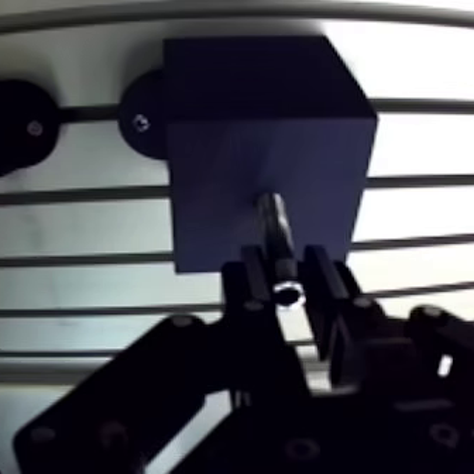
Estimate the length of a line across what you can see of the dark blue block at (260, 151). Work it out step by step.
True size ≈ 7.6 cm
Opposite edges: (161, 156), (373, 146)
Size in pixels = √((373 - 161)² + (156 - 146)²) = 212 px
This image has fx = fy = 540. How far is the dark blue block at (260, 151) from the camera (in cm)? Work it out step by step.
Depth = focal length × true size / size in pixels = 540 × 7.6 / 212 = 19.4 cm
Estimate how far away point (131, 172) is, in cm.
27.8
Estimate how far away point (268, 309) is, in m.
0.136
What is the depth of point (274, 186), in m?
0.197
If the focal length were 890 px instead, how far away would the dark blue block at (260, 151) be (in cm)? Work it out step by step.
Depth = focal length × true size / size in pixels = 890 × 7.6 / 212 = 31.9 cm
